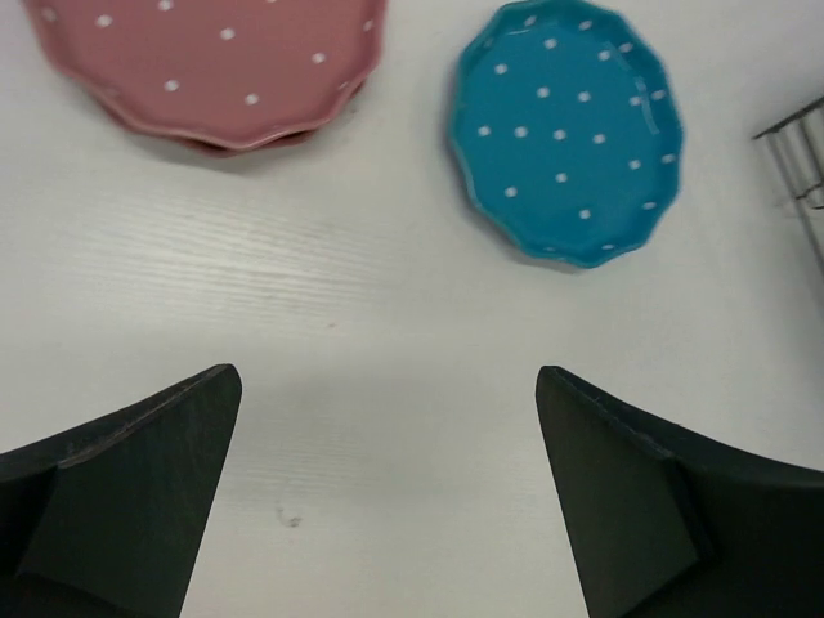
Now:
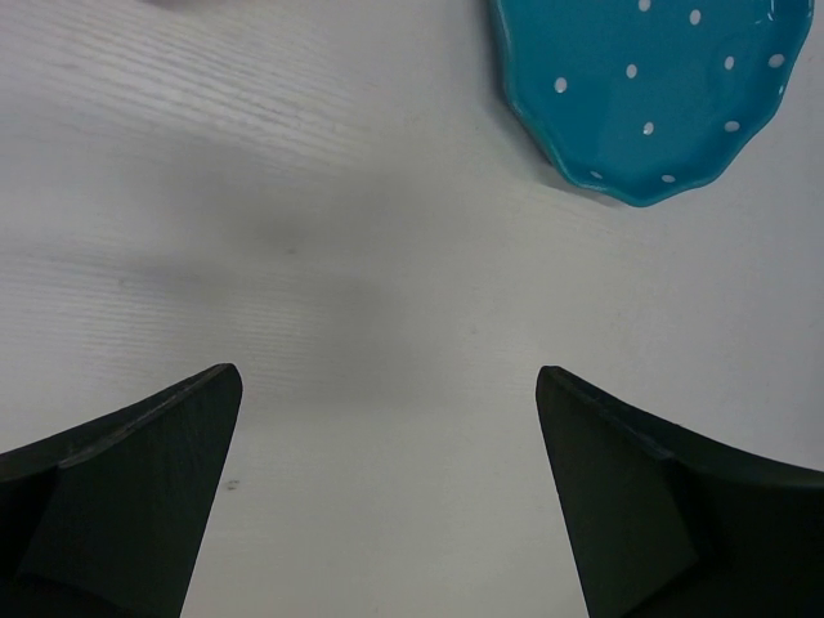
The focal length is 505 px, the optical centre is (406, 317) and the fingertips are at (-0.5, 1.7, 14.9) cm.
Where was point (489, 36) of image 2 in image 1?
[454, 166]
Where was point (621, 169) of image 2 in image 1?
[570, 244]
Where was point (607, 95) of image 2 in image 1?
[548, 195]
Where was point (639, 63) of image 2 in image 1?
[567, 172]
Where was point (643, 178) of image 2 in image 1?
[588, 248]
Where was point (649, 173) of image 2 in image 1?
[593, 244]
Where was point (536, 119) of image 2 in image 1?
[497, 216]
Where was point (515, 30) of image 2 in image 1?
[471, 160]
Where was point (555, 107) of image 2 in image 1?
[511, 207]
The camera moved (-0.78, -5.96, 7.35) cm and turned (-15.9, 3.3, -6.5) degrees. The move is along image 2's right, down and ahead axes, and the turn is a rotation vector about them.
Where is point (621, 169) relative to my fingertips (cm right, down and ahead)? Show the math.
Match in image 1: (570, 244)
Lens distortion: small
Corrected for the turn = (570, 244) rotated by (15.9, -3.3, 6.5) degrees = (566, 113)
Disparity in y = 113 − 169 = -56 px
Pixels from centre = 113 − 317 = -204 px
Depth = (focal length × move down − pixels from centre × move ahead) ÷ disparity = (505 × (-5.96) − (-204) × 7.35) ÷ (-56) = (-3009.8 − (-1499.4)) ÷ (-56) = -1510.4 ÷ (-56) = 27.0 cm
Right of the camera = (x − centre x) × depth ÷ focal length = (621 − 406) × 27.0 ÷ 505 = 11.5 cm
Down from the camera = (y − centre y) × depth ÷ focal length = (169 − 317) × 27.0 ÷ 505 = -7.9 cm
Offset = (right, down, depth) − fingertips = (11.5, -7.9, 27.0) − (-0.5, 1.7, 14.9) = (12.0, -9.6, 12.1) cm
Between the fingers? no
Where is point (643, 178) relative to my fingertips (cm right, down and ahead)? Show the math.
Match in image 1: (588, 248)
Lens distortion: small
Corrected for the turn = (588, 248) rotated by (15.9, -3.3, 6.5) degrees = (583, 120)
Disparity in x = 583 − 643 = -60 px
Pixels from centre = 583 − 406 = 177 px
Depth = (focal length × move right − pixels from centre × move ahead) ÷ disparity = (505 × (-0.78) − 177 × 7.35) ÷ (-60) = (-393.9 − 1300.95) ÷ (-60) = -1694.85 ÷ (-60) = 28.2 cm
Right of the camera = (x − centre x) × depth ÷ focal length = (643 − 406) × 28.2 ÷ 505 = 13.2 cm
Down from the camera = (y − centre y) × depth ÷ focal length = (178 − 317) × 28.2 ÷ 505 = -7.8 cm
Offset = (right, down, depth) − fingertips = (13.2, -7.8, 28.2) − (-0.5, 1.7, 14.9) = (13.7, -9.5, 13.3) cm
Between the fingers? no
